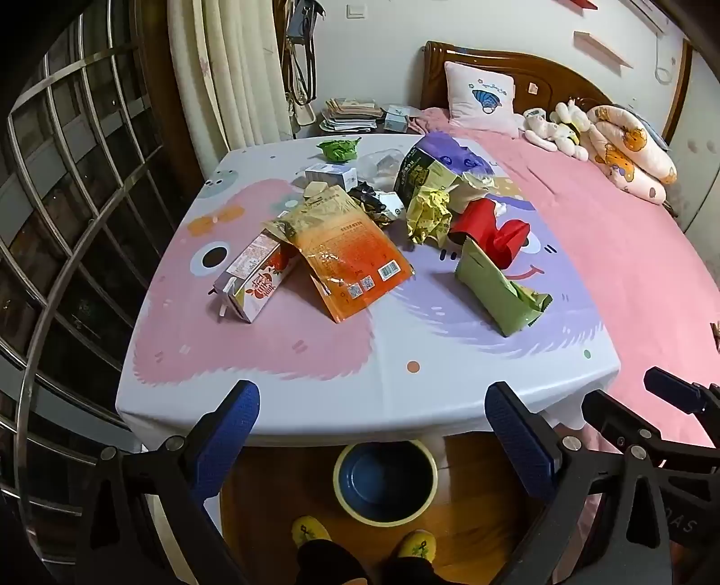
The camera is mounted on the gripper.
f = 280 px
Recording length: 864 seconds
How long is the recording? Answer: The recording is 864 seconds long.
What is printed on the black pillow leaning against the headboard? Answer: The pillow is white, with a blue design.
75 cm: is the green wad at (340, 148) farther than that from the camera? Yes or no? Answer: No
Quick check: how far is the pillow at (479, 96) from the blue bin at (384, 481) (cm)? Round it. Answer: 168 cm
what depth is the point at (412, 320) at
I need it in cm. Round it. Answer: 30 cm
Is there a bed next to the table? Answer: Yes, there is a bed beside the table.
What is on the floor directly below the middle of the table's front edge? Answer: It is a round bin with a dark blue inside and a pale rim.
